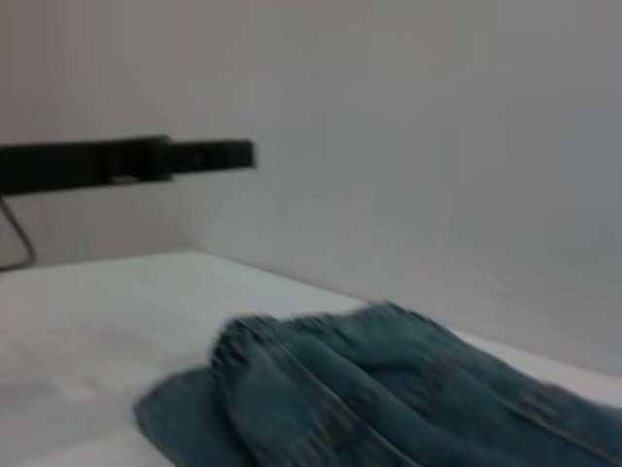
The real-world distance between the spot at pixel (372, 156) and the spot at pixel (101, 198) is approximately 0.509 meters.
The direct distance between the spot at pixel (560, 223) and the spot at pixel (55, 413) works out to 0.374 meters.
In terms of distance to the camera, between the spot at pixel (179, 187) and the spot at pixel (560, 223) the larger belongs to the spot at pixel (179, 187).
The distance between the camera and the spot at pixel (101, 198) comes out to 0.909 meters.
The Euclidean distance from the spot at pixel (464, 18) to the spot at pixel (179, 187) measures 0.444 meters.
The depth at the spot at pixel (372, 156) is 0.577 meters.
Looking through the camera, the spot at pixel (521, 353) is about 0.491 meters away.
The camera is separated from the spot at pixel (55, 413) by 0.365 meters.
